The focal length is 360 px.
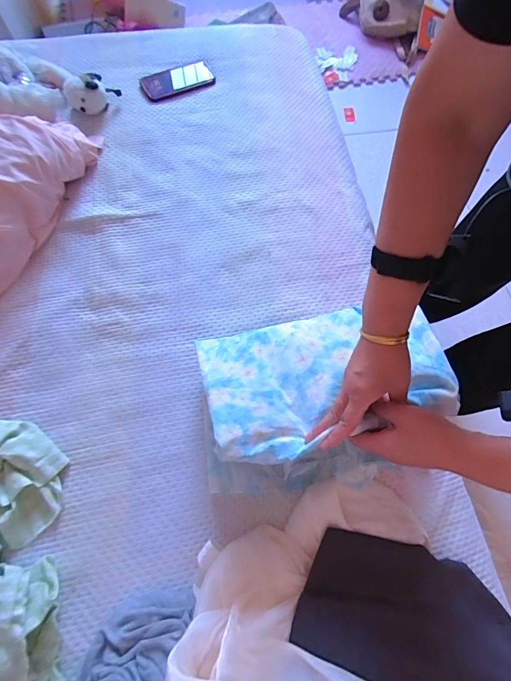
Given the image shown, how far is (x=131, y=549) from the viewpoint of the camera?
0.550 m

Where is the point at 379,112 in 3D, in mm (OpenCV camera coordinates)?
(554, -1022, 1520)

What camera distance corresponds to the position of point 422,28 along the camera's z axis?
1.551 m

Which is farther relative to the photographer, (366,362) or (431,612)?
(431,612)

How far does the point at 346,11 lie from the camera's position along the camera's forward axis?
1.675 m

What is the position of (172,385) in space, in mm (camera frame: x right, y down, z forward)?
(-138, 71, 620)

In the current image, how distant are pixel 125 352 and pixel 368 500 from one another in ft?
1.494

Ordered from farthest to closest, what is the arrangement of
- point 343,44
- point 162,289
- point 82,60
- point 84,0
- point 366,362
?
1. point 84,0
2. point 343,44
3. point 82,60
4. point 162,289
5. point 366,362

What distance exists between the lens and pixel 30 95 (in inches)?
29.35

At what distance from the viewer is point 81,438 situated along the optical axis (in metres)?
0.593

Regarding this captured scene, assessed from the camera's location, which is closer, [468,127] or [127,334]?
[468,127]

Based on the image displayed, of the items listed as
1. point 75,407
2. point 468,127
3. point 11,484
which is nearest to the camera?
point 468,127

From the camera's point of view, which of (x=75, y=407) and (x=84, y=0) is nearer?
(x=75, y=407)

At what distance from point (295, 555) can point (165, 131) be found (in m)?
0.870

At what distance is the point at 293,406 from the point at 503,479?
240mm

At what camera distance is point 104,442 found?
592 millimetres

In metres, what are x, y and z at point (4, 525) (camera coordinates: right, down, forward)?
(-0.347, 0.254, 0.541)

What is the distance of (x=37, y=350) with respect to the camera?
64.2 centimetres

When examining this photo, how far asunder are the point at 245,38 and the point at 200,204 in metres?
0.572

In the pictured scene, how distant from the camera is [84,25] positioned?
4.913 ft

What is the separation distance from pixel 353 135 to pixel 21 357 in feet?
4.848

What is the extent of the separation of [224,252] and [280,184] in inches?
7.94

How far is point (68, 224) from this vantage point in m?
0.725
